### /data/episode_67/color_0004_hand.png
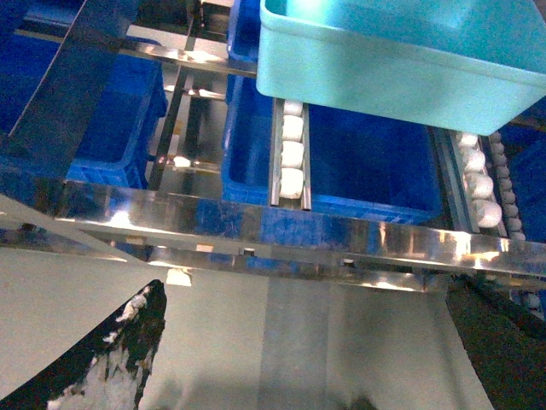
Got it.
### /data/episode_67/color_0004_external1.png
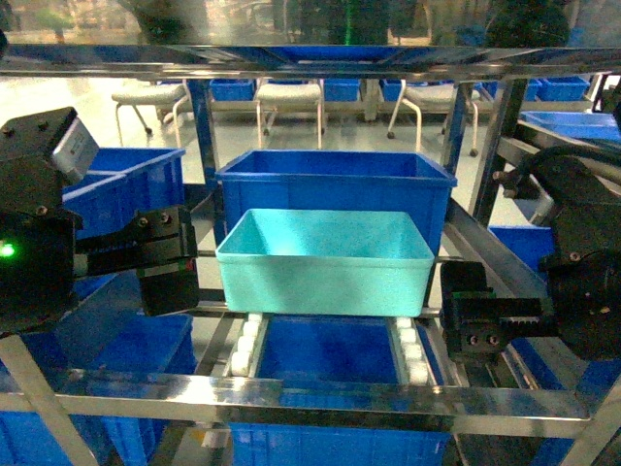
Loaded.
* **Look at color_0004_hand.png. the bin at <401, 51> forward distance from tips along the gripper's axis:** 26.8 cm
